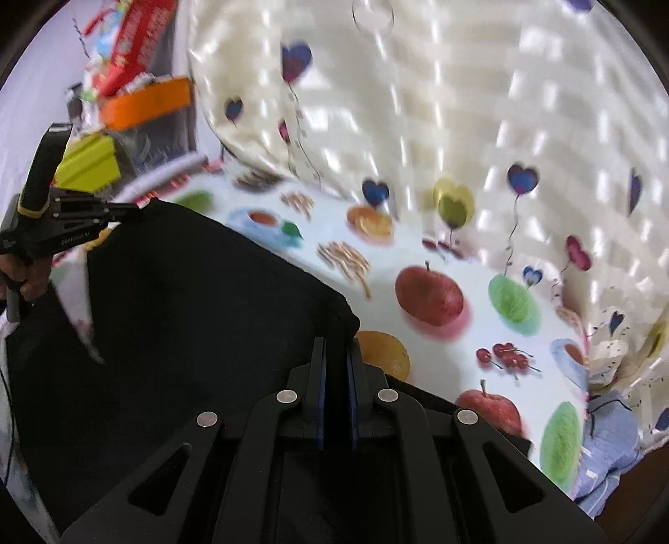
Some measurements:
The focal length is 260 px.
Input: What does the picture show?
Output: A black cloth lies on a white surface printed with fruit, with gripper jaws in front, another black gripper device held by a hand at the left, and a pale curtain with hearts behind.
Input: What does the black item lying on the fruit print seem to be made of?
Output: Dark fabric
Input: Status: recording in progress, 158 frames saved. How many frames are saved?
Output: 158 frames have been saved.
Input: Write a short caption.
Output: Gripper jaws reach toward black cloth on a fruit-print surface beside a heart-patterned curtain.
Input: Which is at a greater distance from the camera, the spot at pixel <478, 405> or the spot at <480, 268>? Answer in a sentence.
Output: Between the spot at pixel <478, 405> and the spot at <480, 268>, the one lying at greater depth is the spot at <480, 268>.
